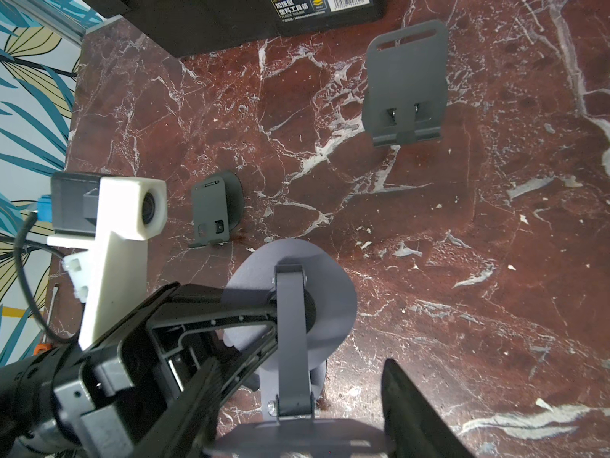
**Which is farther away in this picture, the point at [258, 238] or the point at [357, 251]? Reply in plain English.**
Probably the point at [258, 238].

**For this image, determine the depth of the point at [524, 27]. Reply in plain English.**
About 241 mm.

**how far away is the point at [421, 86] from the camera in this shot
Reply in plain English.**
Roughly 213 mm from the viewpoint.

**Which object has the greater depth, the point at [74, 132] or the point at [492, 371]? Reply in plain English.**
Probably the point at [74, 132].

